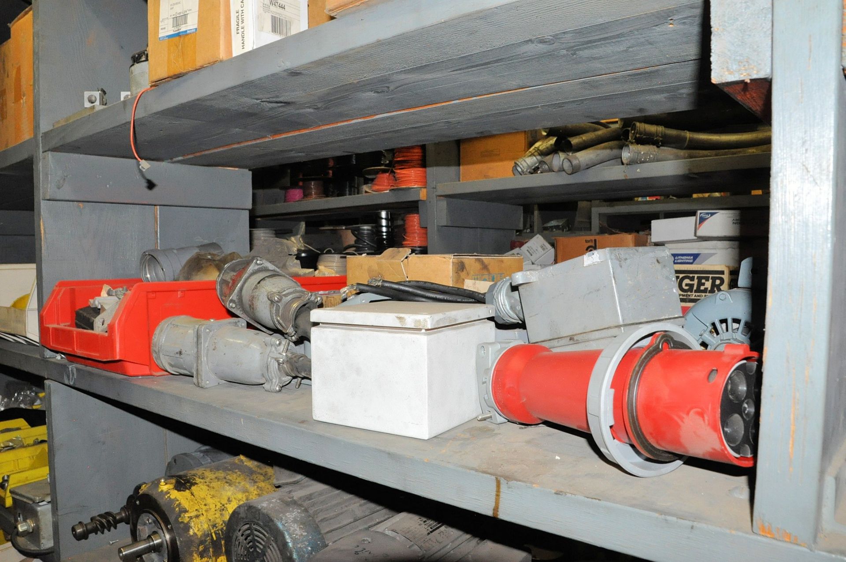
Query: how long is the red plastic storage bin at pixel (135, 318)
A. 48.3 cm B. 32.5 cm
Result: A. 48.3 cm
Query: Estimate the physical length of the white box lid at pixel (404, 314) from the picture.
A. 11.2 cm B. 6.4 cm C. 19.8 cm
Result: C. 19.8 cm
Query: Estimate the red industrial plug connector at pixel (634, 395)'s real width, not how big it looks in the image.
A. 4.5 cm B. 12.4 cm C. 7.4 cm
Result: B. 12.4 cm
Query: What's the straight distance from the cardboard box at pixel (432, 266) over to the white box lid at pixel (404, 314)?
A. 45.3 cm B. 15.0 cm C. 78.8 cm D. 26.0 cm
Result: A. 45.3 cm
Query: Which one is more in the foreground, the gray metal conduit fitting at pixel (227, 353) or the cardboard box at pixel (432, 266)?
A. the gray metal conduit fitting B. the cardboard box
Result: A. the gray metal conduit fitting
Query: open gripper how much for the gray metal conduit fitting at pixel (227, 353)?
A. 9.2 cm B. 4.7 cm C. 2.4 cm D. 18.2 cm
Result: A. 9.2 cm
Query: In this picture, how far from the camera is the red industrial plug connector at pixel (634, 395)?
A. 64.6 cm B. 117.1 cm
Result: A. 64.6 cm
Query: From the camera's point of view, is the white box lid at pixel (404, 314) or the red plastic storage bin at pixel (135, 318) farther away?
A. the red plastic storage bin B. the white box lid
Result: A. the red plastic storage bin
